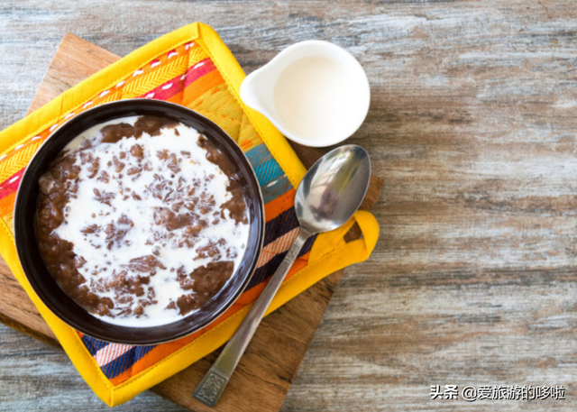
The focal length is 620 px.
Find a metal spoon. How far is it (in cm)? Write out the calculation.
Position in the image: (313, 216)
Opposite edges: (203, 402), (360, 146)
Span in the image = sqrt((360 - 203)^2 + (402 - 146)^2) = 300 px
Physical span: about 18.0 cm
Depth = focal length * physical span / span in the image = 620 * 18.0 / 300 = 37.2 cm
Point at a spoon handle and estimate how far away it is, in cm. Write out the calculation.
Position in the image: (244, 332)
Opposite edges: (203, 402), (306, 231)
Span in the image = sqrt((306 - 203)^2 + (402 - 231)^2) = 200 px
Physical span: about 11.9 cm
Depth = focal length * physical span / span in the image = 620 * 11.9 / 200 = 36.9 cm
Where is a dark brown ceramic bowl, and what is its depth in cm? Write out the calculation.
Position in the image: (50, 283)
Opposite edges: (17, 245), (262, 204)
Span in the image = sqrt((262 - 17)^2 + (245 - 204)^2) = 248 px
Physical span: about 13.5 cm
Depth = focal length * physical span / span in the image = 620 * 13.5 / 248 = 33.8 cm
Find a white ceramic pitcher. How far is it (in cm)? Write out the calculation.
Position in the image: (310, 93)
Opposite edges: (242, 84), (370, 100)
Span in the image = sqrt((370 - 242)^2 + (100 - 84)^2) = 129 px
Physical span: about 8.1 cm
Depth = focal length * physical span / span in the image = 620 * 8.1 / 129 = 38.9 cm
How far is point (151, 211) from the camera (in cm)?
34.2
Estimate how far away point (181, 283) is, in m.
0.344
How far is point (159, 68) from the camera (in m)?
0.376
